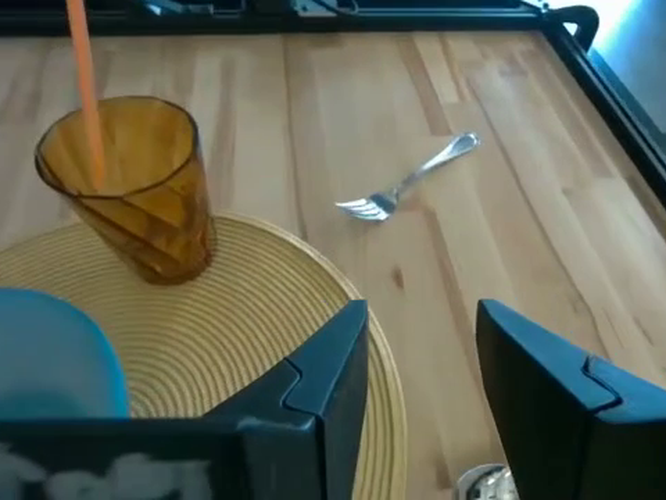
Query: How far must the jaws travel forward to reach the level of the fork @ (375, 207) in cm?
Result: 29.3 centimeters
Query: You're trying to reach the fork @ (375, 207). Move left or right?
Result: left
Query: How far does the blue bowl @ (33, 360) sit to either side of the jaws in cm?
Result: left: 20.6 centimeters
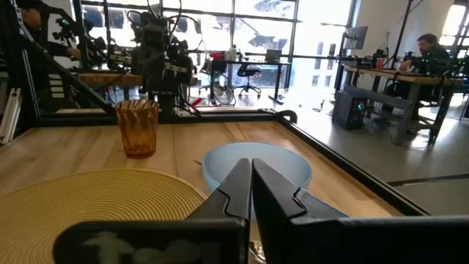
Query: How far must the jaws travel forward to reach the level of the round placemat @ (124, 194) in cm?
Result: 23.1 centimeters
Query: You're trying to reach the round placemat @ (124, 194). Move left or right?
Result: left
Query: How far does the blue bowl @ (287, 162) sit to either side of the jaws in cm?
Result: right: 8.6 centimeters
